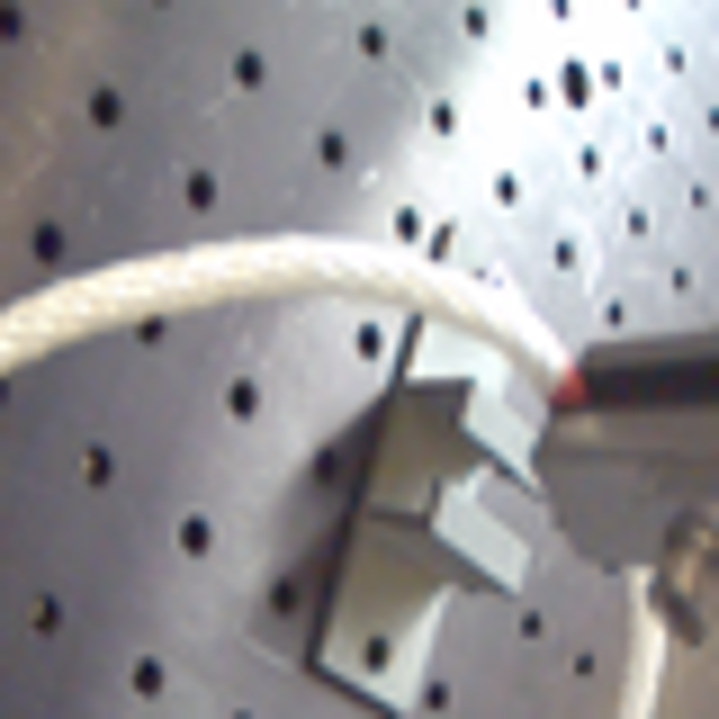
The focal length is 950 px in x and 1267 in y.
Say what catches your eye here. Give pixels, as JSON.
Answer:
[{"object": "cable", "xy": [157, 283]}]

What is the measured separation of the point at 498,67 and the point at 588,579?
0.370ft

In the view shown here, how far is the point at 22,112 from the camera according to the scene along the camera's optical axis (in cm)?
17.8

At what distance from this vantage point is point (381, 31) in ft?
0.752

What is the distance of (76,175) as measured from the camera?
0.184 meters

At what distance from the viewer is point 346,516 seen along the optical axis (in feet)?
0.721

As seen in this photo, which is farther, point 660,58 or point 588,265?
point 660,58

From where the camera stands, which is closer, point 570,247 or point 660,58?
point 570,247

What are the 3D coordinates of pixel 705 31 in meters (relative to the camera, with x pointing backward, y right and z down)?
(-0.310, 0.120, -0.088)

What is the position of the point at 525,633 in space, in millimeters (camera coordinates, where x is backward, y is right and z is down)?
(-263, 47, 59)

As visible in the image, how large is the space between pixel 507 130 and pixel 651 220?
6.4 cm

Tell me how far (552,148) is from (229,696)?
5.68 inches

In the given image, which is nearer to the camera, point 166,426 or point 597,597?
point 166,426

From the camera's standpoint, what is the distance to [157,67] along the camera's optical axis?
0.195m

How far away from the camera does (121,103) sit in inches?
7.50

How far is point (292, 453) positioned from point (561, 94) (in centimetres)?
11.7

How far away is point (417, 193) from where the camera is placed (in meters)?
0.234

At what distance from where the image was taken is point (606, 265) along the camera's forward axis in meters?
0.274
